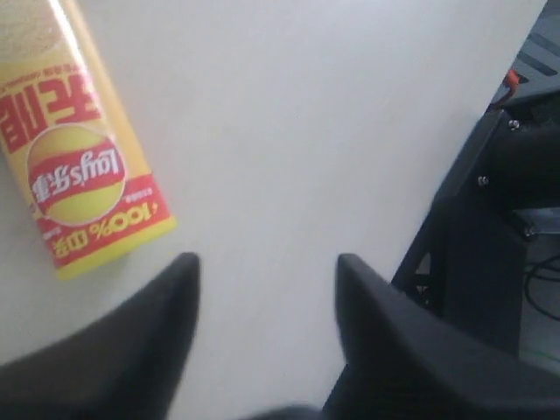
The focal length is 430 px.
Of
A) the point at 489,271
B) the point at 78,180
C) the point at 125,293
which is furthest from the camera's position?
the point at 489,271

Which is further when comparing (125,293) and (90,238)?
(125,293)

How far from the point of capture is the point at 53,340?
0.857 ft

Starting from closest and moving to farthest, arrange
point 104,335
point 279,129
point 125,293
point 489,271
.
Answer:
1. point 104,335
2. point 125,293
3. point 279,129
4. point 489,271

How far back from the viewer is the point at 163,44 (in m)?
0.308

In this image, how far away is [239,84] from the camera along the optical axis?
327mm

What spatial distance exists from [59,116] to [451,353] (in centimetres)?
20.8

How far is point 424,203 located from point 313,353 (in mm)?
162

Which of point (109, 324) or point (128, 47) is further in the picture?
point (128, 47)

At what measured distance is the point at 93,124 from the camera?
0.728ft

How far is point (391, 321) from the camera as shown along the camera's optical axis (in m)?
0.090

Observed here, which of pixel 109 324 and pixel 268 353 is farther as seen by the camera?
pixel 268 353

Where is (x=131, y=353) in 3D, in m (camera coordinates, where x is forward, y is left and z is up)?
(0.070, 0.023, -0.026)

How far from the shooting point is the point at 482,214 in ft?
1.203

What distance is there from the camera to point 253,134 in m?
0.326

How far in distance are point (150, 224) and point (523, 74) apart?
0.837 metres

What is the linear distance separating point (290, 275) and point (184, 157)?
11.8cm

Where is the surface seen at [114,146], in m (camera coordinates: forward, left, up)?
(0.226, 0.086, 0.023)

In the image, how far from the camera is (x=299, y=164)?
1.112 feet

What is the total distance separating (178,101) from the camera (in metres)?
0.307

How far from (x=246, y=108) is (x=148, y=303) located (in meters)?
0.253

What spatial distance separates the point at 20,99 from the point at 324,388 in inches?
10.88

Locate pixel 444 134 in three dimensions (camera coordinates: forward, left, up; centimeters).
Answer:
(40.1, -15.4, 5.2)
